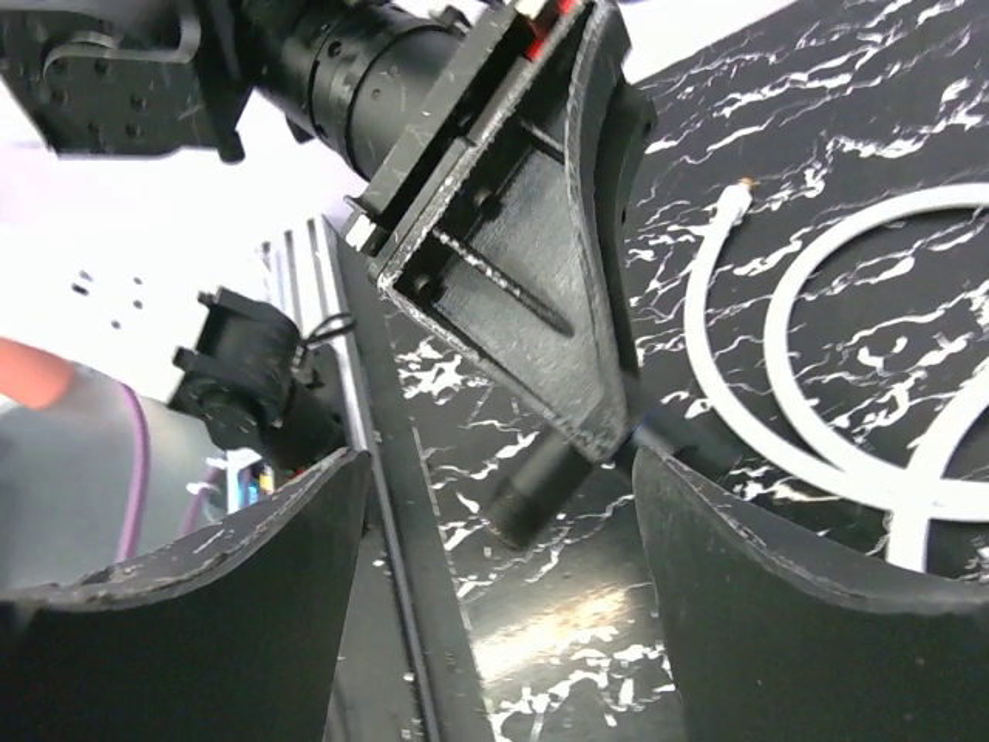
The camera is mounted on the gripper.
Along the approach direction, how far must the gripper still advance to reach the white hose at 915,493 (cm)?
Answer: Something like 6.0 cm.
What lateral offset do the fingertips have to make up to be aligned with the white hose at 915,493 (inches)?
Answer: Close to 7.9 in right.
